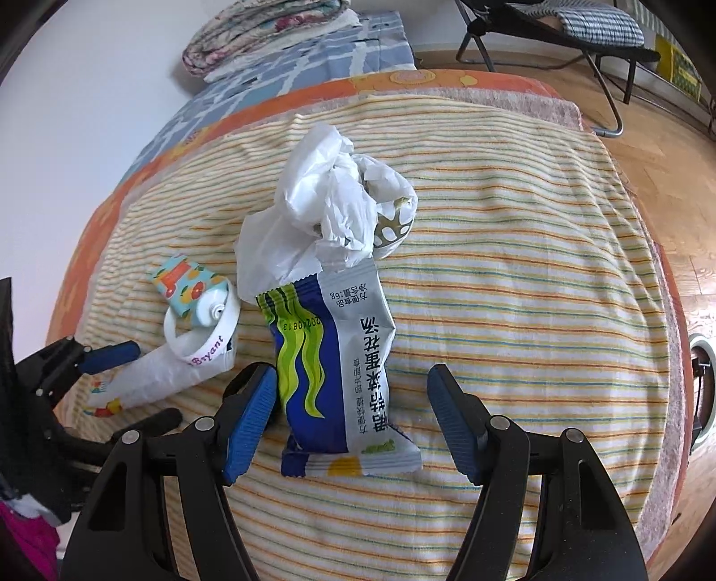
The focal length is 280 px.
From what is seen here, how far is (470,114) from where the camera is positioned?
0.18 meters

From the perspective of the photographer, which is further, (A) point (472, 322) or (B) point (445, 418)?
(A) point (472, 322)

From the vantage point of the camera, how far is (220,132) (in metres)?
0.34

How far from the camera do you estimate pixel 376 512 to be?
9.8 cm

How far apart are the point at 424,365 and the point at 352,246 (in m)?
0.07

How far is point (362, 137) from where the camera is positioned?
0.20m

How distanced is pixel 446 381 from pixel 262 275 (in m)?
0.10

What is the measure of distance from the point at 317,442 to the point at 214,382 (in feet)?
0.27

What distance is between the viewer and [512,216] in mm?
136

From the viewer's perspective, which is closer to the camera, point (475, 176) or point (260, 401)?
point (260, 401)

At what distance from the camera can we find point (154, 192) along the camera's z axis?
0.28 meters

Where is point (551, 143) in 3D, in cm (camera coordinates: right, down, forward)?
(16.1, -12.5, 15.3)

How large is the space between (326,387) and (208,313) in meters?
0.08

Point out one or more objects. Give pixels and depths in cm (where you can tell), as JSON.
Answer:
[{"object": "folding chair", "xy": [559, 31]}, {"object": "folded quilt", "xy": [268, 27]}, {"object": "wooden floor", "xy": [662, 148]}, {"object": "crumpled white plastic bag", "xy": [331, 209], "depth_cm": 10.7}]

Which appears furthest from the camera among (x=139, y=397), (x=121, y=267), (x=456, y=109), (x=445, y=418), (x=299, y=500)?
(x=121, y=267)

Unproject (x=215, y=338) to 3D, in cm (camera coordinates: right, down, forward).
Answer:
(-7.4, 2.3, 13.6)

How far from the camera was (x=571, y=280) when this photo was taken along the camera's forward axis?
11.4cm

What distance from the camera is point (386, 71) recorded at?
0.32 metres
